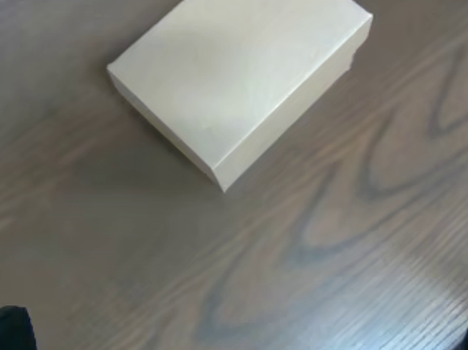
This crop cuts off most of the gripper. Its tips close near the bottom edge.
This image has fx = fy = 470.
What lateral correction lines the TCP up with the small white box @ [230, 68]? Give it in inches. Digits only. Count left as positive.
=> 0.5
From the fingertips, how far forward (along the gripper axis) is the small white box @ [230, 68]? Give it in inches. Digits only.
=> 12.8
